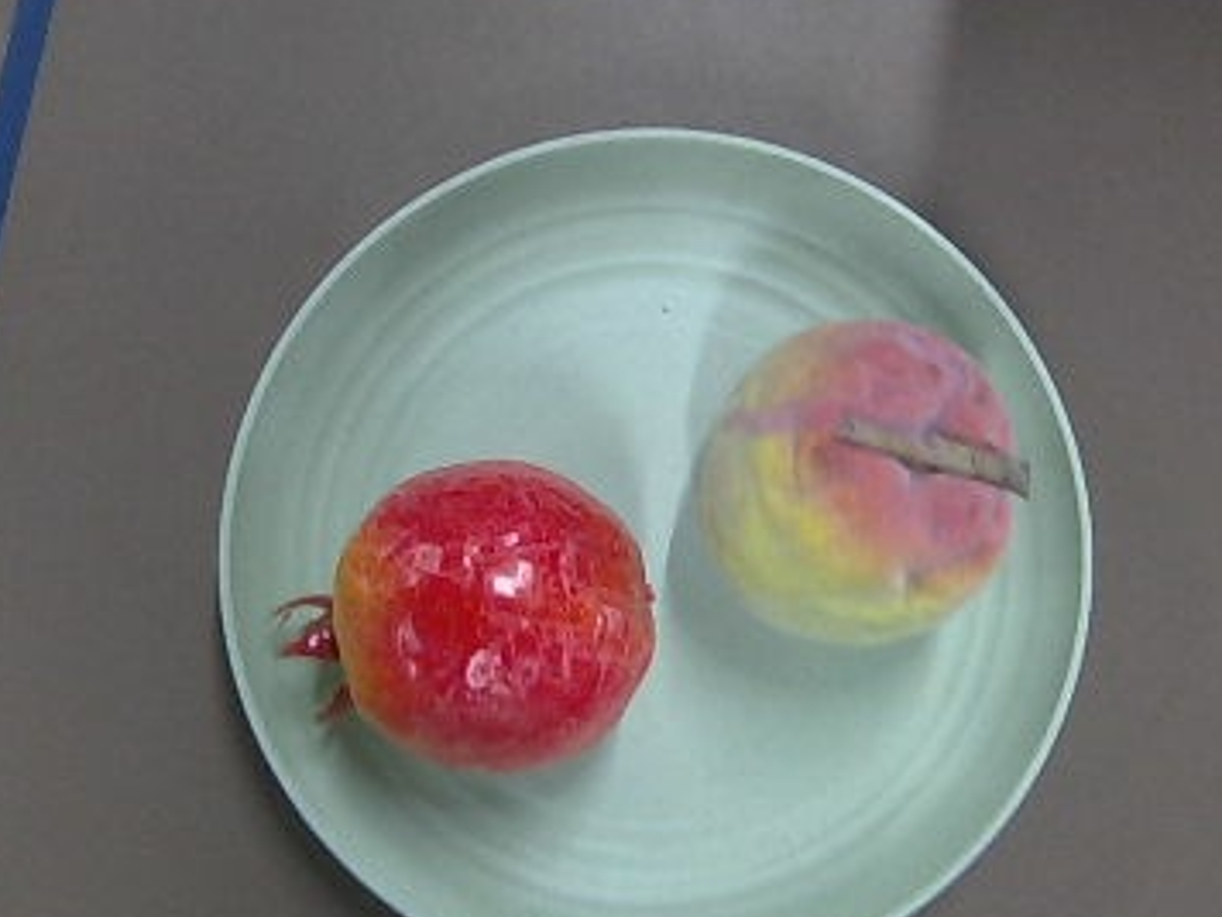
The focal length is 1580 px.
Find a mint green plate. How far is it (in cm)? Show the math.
Location: (561, 310)
Edge pixels: (221, 563), (1086, 563)
Span in the image = 1086 - 221 = 865 px
Physical span ≈ 22.7 cm
Distance = focal length * physical span / span in the image = 1580 * 22.7 / 865 = 41.5 cm
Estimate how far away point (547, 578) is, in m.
0.37
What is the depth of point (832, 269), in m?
0.43
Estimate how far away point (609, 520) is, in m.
0.39
